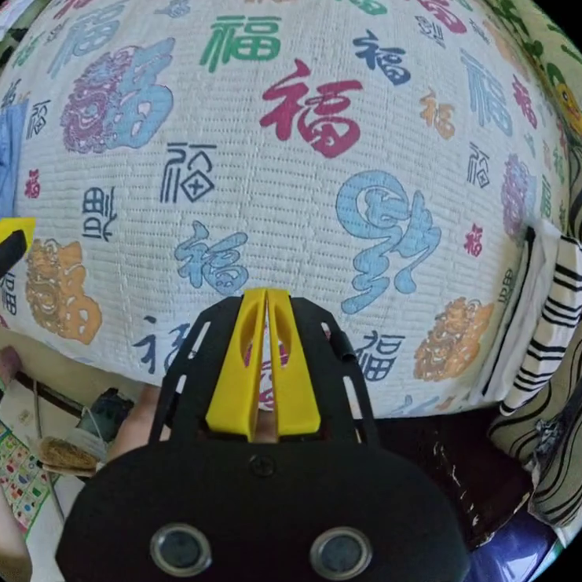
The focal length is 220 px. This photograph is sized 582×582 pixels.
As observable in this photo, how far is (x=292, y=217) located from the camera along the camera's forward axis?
20.6 cm

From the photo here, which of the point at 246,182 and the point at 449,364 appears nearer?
the point at 246,182

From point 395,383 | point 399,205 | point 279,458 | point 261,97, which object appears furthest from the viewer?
point 395,383

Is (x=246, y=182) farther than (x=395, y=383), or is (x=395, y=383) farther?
(x=395, y=383)

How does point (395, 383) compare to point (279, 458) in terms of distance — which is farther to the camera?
point (395, 383)

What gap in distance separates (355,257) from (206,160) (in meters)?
0.176

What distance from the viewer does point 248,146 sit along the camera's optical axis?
0.593ft

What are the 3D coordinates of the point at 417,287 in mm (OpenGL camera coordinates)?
(155, 4, -248)

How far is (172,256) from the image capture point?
0.205 metres

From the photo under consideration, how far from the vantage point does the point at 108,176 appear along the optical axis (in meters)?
0.169

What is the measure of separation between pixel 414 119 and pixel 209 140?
0.221 metres

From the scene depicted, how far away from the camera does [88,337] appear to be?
22.6 cm

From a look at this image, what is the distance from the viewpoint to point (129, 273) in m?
0.206

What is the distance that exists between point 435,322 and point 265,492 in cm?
31.2

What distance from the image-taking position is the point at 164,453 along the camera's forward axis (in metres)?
0.041

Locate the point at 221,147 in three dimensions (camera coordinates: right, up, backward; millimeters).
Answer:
(-62, 137, -178)

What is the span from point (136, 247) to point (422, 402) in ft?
1.627

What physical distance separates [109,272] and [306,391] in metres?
0.260

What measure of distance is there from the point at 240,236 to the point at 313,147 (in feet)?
0.370

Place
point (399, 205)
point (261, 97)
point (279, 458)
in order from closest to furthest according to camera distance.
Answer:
point (279, 458) → point (261, 97) → point (399, 205)

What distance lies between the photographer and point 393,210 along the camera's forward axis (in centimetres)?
21.6

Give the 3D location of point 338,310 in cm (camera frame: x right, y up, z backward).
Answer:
(5.2, -2.1, -24.4)

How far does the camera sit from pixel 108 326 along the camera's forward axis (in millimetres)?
224
